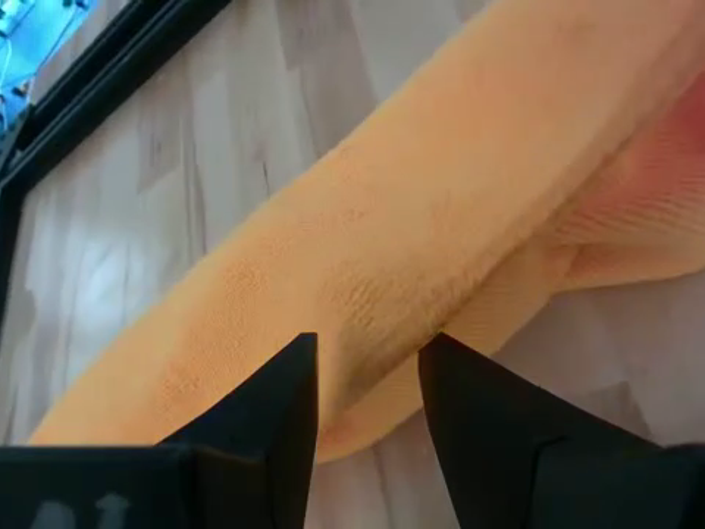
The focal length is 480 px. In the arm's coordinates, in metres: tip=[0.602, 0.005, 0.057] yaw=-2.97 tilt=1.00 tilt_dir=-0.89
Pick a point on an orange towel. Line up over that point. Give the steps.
Orange towel: pixel (567, 163)
Spot straight below the gripper: (380, 359)
Error right in the image ≈ 0.050 m
Error up in the image ≈ 0.037 m
Image right, in the arm's axes = (cos(yaw), sin(yaw)) = (cos(-2.97), sin(-2.97)) = (-0.985, -0.171)
Image up, in the arm's axes = (-sin(yaw), cos(yaw)) = (0.171, -0.985)
Move = error right × image right + error up × image up = 0.050 × (-0.985, -0.171) + 0.037 × (0.171, -0.985) = (-0.043, -0.045) m
New position = tip + move = (0.602, 0.005) + (-0.043, -0.045) = (0.559, -0.040) m
Distance to move = √((-0.043)² + (-0.045)²) = 0.062 m
Lined up already (within 0.02 m)? 0.062 ≥ 0.02, so no
